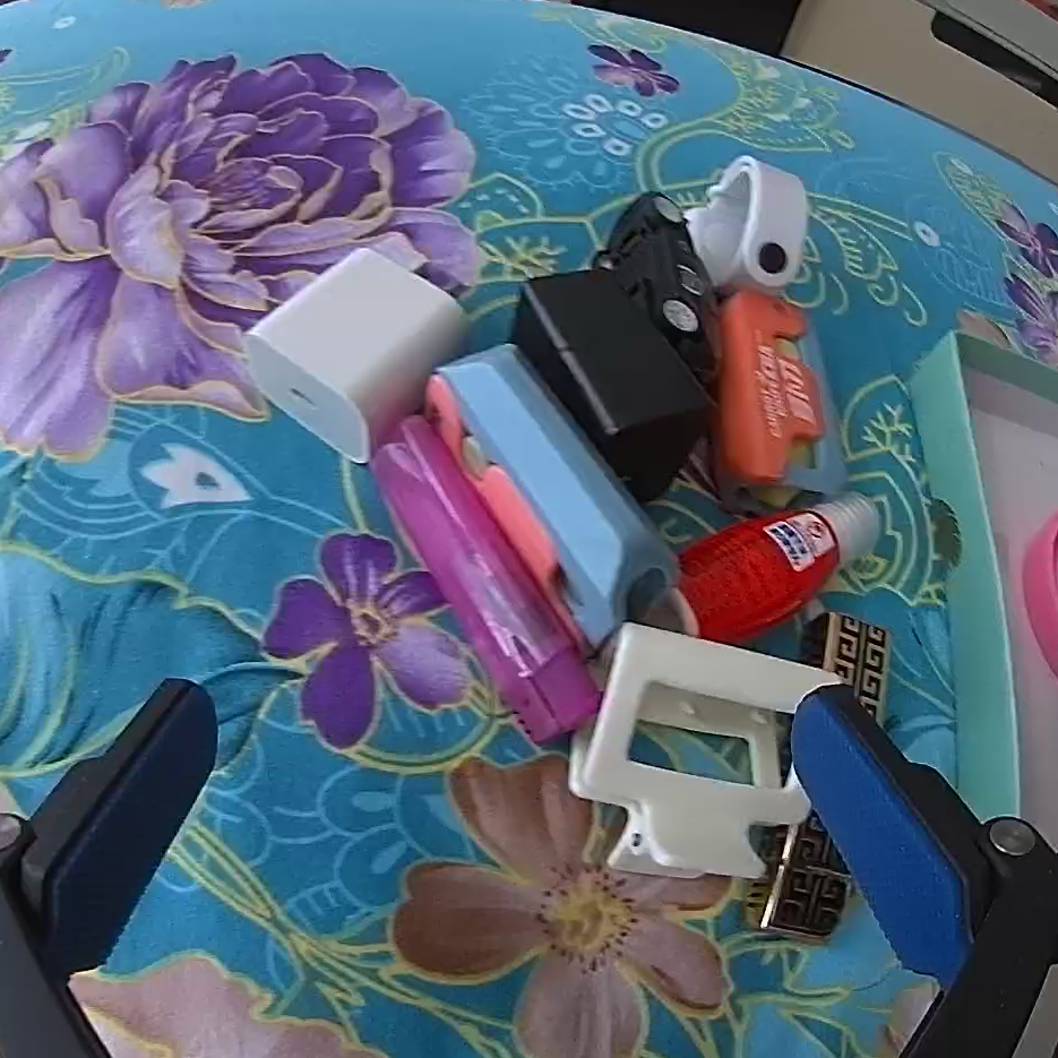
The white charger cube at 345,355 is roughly 0.048 meters across.
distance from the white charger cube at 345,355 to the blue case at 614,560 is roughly 0.079 meters
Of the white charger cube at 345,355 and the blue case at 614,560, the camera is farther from the white charger cube.
